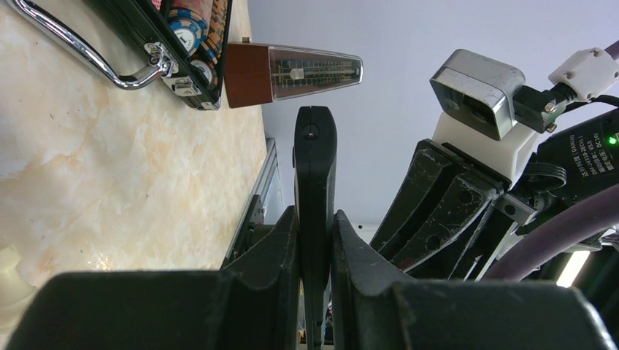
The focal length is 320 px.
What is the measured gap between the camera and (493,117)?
0.158 meters

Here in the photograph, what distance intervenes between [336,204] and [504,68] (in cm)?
74.2

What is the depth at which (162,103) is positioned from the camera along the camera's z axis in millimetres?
295

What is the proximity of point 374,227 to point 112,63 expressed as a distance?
80.1 centimetres

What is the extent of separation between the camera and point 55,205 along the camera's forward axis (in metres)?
0.183

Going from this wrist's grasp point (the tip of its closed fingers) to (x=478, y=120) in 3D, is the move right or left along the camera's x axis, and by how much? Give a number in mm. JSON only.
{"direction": "right", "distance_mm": 91}

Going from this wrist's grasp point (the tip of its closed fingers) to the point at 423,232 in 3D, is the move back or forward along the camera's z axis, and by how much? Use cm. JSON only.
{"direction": "forward", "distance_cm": 4.4}

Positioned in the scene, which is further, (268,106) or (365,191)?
(365,191)

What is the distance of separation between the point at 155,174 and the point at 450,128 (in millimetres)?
247

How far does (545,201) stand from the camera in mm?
223

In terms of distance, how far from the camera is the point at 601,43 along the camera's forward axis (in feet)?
2.037

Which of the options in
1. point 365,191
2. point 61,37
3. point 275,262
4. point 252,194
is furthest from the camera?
point 365,191

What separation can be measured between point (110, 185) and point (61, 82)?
75 mm

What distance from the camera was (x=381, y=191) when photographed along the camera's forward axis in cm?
85.3

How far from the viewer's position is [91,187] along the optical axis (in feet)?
0.687

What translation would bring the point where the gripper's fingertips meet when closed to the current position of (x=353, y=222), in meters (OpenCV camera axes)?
(0.113, 0.117, 0.768)

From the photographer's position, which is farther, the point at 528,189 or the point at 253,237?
the point at 253,237

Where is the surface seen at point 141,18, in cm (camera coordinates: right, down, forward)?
(-11.4, -10.3, 20.6)

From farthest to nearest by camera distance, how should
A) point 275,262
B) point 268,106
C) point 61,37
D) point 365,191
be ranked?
1. point 365,191
2. point 268,106
3. point 61,37
4. point 275,262

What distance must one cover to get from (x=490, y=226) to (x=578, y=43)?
667 mm

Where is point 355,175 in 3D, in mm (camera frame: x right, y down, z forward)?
(108, 1, 830)

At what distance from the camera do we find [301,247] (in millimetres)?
106

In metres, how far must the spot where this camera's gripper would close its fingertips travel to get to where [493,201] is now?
0.104

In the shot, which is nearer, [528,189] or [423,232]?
[423,232]

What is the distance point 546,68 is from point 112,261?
81.5 centimetres

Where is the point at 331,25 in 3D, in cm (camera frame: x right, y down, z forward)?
(3.5, -30.3, 63.7)

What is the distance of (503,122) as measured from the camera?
16.0 cm
